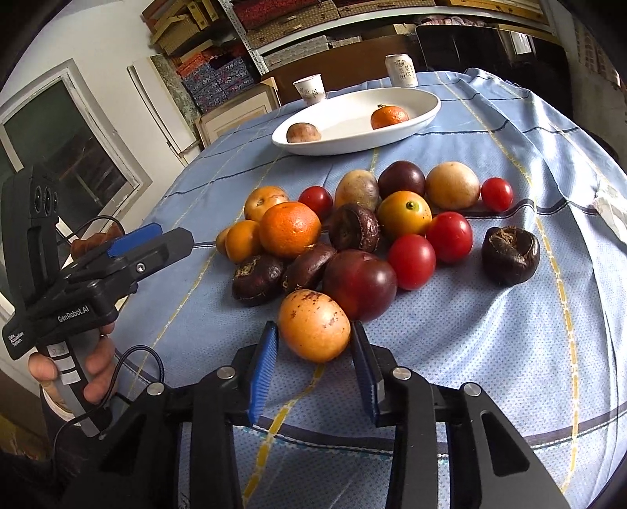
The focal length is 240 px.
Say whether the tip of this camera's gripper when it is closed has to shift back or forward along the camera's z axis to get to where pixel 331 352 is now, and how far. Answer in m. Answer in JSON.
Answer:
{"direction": "back", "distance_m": 0.022}

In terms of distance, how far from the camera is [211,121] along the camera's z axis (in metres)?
1.314

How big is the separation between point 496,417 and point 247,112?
64.24 inches

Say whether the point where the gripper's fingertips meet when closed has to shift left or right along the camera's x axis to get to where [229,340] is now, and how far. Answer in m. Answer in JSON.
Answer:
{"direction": "left", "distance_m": 0.061}

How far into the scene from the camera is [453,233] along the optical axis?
0.123 meters

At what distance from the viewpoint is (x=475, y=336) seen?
99 millimetres

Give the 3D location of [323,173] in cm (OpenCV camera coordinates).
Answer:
(1.0, -10.8, 26.3)

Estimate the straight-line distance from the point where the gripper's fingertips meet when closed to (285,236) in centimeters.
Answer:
7.2

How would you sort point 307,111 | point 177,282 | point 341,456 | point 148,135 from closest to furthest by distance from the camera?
point 341,456 < point 177,282 < point 307,111 < point 148,135

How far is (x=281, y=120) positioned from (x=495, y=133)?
1.670 feet

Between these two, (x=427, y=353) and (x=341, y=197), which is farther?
(x=341, y=197)

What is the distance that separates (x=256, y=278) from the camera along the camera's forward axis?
6.56 inches

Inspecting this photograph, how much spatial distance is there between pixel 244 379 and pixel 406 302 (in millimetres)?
98

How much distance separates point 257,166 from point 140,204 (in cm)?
122.9

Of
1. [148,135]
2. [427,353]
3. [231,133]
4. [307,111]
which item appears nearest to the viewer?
[427,353]

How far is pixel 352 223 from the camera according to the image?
0.499ft

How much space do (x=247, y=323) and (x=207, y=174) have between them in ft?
1.375

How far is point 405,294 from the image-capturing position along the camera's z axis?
0.443 ft

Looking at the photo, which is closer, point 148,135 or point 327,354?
point 327,354

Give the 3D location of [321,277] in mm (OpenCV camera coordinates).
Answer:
(3, 6, 138)

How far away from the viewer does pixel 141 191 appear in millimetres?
1144

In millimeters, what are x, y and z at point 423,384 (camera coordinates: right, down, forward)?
(35, 38, 67)

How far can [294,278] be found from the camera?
0.139 metres

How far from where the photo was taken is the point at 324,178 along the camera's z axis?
0.254 m

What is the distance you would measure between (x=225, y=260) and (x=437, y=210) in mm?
197

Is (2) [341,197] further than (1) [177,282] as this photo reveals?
No

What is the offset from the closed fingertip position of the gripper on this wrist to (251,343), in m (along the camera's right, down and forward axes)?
(-0.043, 0.013, 0.019)
